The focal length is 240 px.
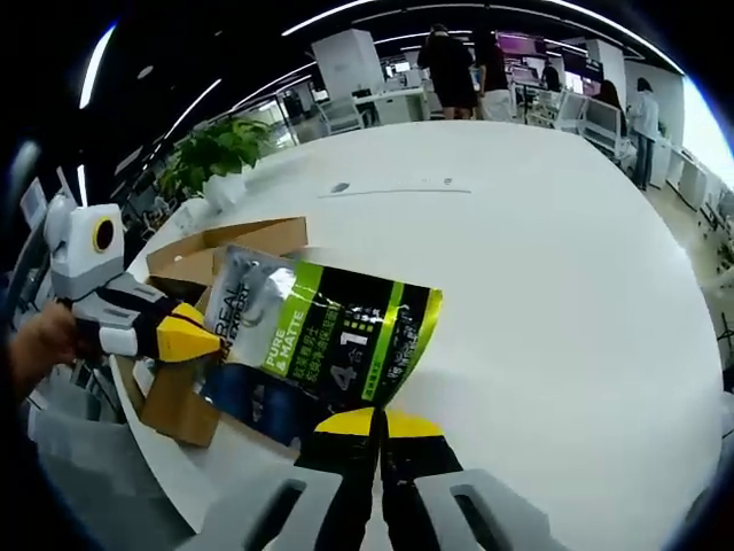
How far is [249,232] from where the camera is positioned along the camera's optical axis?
0.347 metres

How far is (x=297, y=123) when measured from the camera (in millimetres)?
4119

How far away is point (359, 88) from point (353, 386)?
5575 mm

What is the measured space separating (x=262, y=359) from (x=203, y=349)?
46mm

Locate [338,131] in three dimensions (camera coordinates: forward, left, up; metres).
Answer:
(2.641, 0.509, 2.172)

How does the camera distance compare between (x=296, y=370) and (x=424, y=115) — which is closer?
(x=296, y=370)

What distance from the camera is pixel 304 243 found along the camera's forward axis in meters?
0.313

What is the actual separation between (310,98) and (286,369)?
6.258 m

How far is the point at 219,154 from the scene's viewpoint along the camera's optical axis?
1.597 feet

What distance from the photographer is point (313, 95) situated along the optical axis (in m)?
4.024

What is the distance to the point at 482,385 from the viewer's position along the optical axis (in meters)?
0.167

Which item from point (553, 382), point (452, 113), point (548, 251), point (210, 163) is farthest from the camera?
point (452, 113)

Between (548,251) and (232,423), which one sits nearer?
(232,423)

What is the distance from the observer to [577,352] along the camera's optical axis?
0.503 feet

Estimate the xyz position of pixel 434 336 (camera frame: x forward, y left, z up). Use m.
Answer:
(0.206, -0.049, -0.036)

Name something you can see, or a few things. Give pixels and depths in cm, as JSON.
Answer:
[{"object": "small round grey inset", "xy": [341, 187], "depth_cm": 45.6}, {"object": "wide white round table", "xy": [551, 287], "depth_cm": 20.1}, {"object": "leafy green potted plant", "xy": [218, 156], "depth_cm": 48.7}]

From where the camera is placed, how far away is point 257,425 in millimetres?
129

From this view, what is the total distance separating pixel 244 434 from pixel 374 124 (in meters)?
3.503
